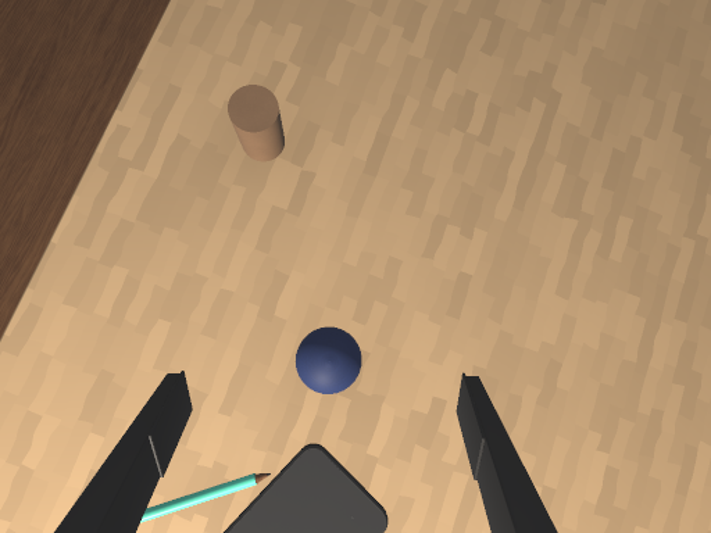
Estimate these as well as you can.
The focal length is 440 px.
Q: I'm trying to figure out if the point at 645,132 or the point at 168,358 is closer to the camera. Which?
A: point at 168,358
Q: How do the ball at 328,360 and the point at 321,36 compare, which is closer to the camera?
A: ball at 328,360
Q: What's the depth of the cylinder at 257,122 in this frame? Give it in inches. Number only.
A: 10.8
